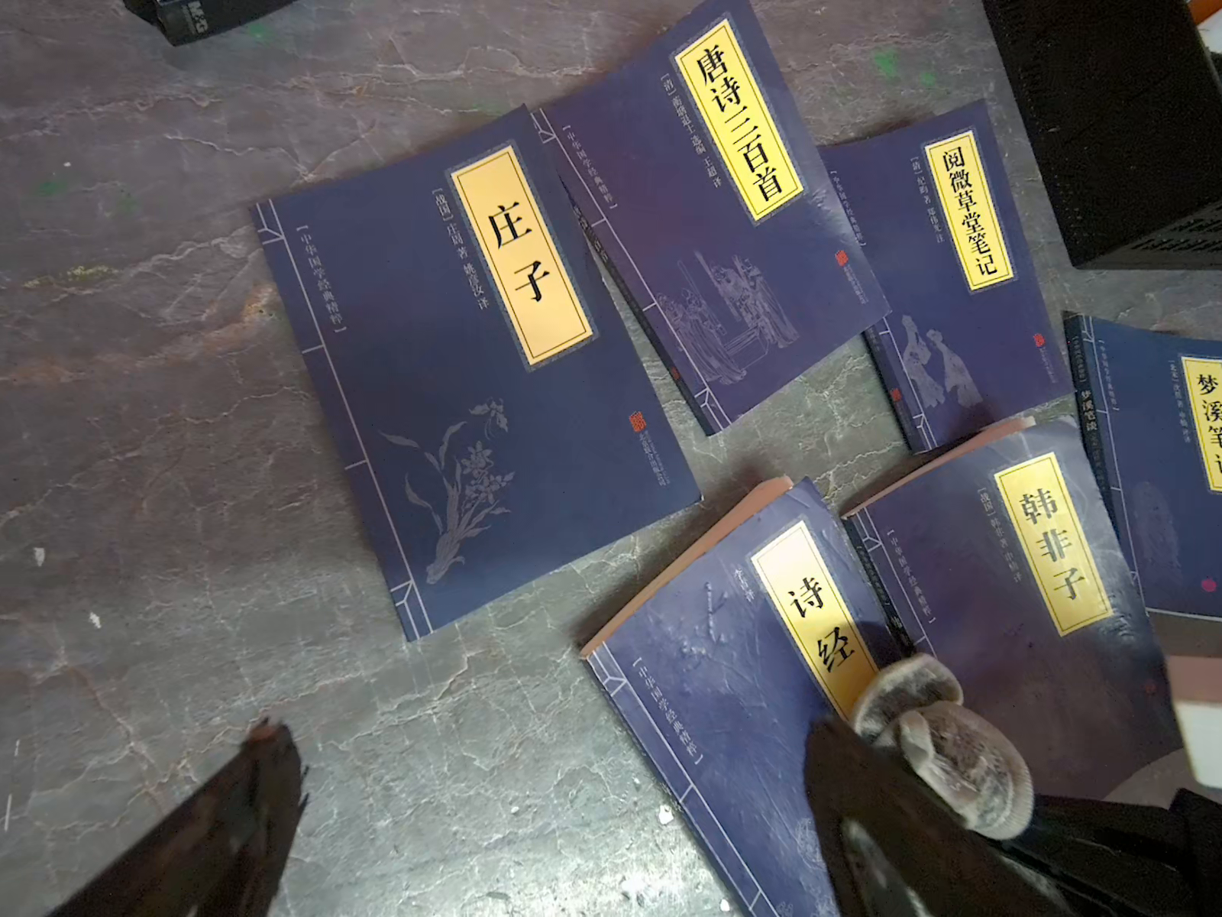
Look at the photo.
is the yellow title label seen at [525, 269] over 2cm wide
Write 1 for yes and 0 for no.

1

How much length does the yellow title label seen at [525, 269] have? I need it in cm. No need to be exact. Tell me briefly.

Estimated 9cm.

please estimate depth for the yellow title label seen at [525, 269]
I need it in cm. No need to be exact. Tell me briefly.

Depth: 23cm.

